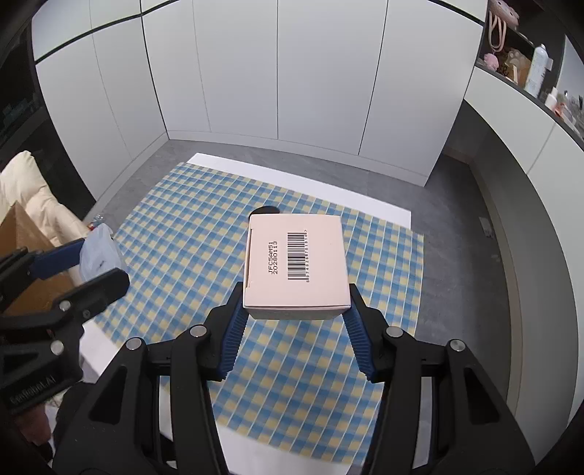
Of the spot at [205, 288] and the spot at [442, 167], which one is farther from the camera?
the spot at [442, 167]
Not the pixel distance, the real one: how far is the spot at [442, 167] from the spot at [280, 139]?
about 46 inches
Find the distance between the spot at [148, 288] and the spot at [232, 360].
about 13 inches
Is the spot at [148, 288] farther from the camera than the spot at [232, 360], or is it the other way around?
the spot at [148, 288]
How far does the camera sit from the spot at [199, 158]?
about 20 inches
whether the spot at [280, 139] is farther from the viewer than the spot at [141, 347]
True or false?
true
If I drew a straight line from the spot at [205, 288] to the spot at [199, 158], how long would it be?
about 14 inches
